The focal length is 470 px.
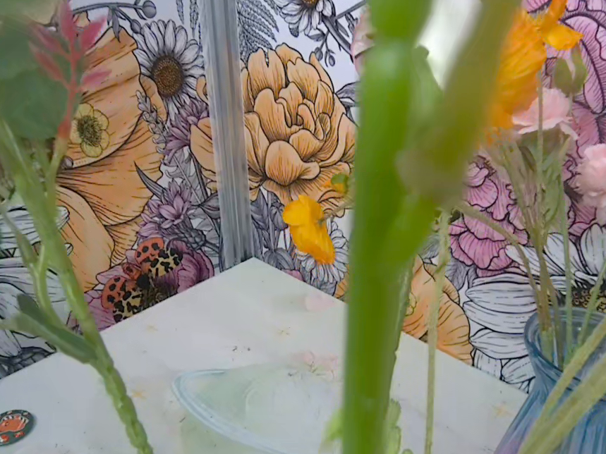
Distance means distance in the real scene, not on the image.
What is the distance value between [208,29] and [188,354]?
1.542 ft

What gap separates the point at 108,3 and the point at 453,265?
1.843ft

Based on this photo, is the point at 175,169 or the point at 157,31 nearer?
the point at 157,31

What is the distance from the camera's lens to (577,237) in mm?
523

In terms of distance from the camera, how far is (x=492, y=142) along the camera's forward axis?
1.303 feet

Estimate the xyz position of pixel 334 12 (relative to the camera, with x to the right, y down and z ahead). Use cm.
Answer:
(4.6, -26.2, 68.2)

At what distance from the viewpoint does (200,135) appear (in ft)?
2.796

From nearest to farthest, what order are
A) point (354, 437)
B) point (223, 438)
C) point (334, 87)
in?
point (354, 437) → point (223, 438) → point (334, 87)

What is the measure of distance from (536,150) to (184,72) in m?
0.585

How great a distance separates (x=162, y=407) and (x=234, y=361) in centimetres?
11.2

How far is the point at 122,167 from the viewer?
76.3cm

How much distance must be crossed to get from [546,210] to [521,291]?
0.260m

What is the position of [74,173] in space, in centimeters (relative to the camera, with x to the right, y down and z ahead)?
(-31.3, -6.2, 71.4)

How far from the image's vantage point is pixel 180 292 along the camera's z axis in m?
0.814

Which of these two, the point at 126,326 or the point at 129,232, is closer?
the point at 126,326

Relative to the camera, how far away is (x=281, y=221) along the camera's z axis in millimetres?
884

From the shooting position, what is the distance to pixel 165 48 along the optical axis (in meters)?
0.770

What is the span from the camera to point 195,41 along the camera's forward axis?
80.3 cm

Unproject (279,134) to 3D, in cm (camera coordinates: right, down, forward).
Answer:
(-3.6, -13.5, 82.1)

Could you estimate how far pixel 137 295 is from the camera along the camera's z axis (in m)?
0.836

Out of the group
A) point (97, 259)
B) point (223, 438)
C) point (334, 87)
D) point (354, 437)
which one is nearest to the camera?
point (354, 437)

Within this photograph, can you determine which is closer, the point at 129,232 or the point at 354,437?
the point at 354,437

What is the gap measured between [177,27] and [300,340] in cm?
47.1
